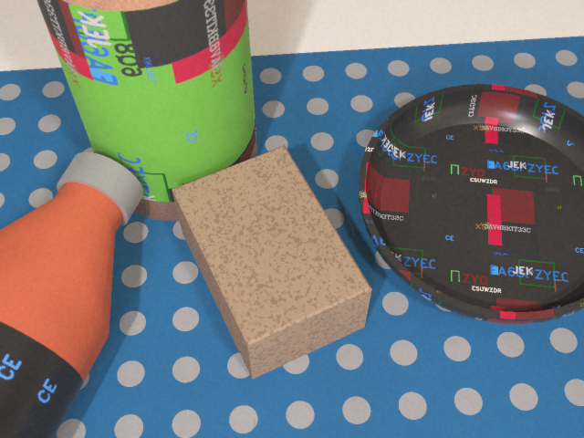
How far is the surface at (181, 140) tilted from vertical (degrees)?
Around 0 deg

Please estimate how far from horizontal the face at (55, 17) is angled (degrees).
Around 90 deg

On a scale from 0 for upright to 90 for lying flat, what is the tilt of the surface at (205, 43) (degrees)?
Around 0 deg

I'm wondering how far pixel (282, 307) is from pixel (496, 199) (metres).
Around 0.115 m

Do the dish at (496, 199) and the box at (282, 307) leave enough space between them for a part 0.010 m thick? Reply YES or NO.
YES

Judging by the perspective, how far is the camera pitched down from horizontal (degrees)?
Around 58 deg

